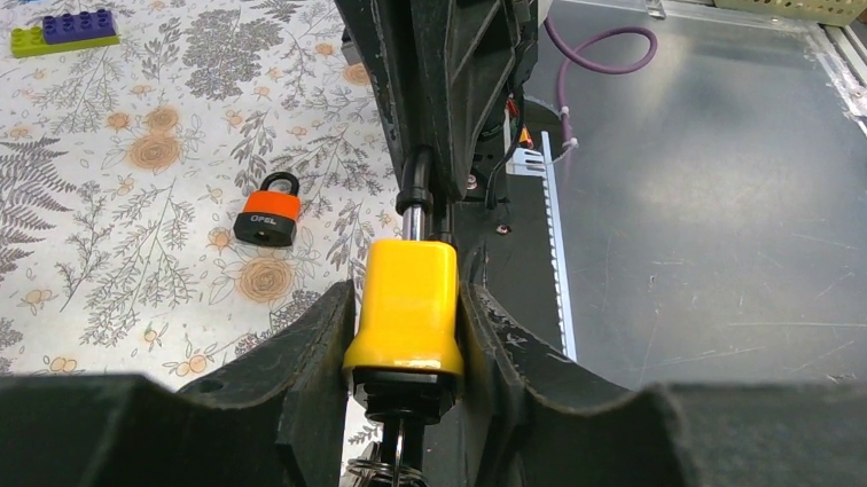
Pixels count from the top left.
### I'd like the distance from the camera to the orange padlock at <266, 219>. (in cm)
38.4 cm

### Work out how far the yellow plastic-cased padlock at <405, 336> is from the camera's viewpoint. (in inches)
4.3 in

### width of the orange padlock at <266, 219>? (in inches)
1.6 in

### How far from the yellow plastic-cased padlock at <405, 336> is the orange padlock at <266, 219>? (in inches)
11.8 in

